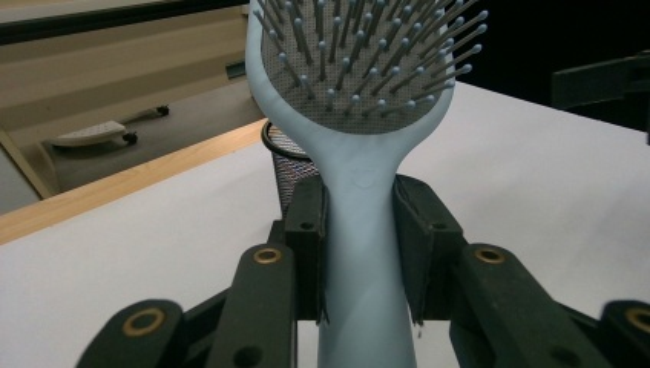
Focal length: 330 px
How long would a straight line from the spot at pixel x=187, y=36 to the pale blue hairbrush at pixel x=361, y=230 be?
55.9 inches
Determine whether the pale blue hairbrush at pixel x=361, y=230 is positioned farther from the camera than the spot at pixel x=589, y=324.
yes
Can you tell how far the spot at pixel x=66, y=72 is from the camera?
43.0 inches
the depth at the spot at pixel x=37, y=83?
41.6 inches
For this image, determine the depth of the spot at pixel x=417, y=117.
3.7 inches
